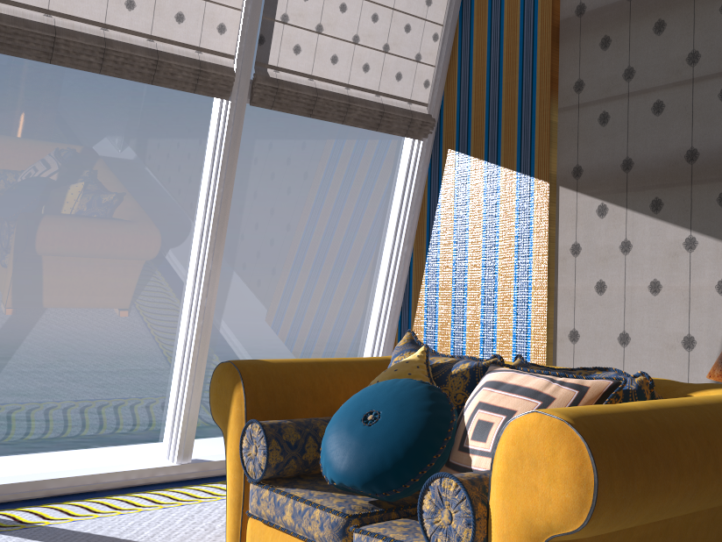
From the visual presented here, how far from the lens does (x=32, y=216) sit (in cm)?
2449

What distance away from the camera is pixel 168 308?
2693 centimetres

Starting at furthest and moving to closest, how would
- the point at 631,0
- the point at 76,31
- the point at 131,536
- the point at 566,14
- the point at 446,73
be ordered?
the point at 446,73 → the point at 566,14 → the point at 631,0 → the point at 76,31 → the point at 131,536

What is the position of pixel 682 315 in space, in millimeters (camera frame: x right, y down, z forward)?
(1555, 215, 3777)

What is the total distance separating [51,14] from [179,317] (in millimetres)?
24187

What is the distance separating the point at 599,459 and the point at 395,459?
0.80m

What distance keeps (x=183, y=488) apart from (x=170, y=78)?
222 cm

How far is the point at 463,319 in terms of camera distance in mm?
4874

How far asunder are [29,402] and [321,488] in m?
24.6

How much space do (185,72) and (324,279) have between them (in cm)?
2567

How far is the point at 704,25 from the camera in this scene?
3.77m

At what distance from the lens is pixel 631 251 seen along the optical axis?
13.2 feet

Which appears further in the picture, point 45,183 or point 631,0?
point 45,183

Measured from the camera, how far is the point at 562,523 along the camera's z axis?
5.44 feet

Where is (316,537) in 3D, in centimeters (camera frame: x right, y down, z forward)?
(-14, 83, 240)

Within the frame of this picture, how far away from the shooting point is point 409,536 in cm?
213

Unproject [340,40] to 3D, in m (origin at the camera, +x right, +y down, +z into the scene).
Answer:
(-0.12, -1.35, 4.60)

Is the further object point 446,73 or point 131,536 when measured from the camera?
point 446,73

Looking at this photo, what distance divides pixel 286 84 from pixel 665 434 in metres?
3.18

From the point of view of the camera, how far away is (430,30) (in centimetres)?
497

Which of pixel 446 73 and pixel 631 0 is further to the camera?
pixel 446 73

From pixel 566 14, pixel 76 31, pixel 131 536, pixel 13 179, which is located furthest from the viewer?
pixel 13 179

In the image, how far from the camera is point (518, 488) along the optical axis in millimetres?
1750
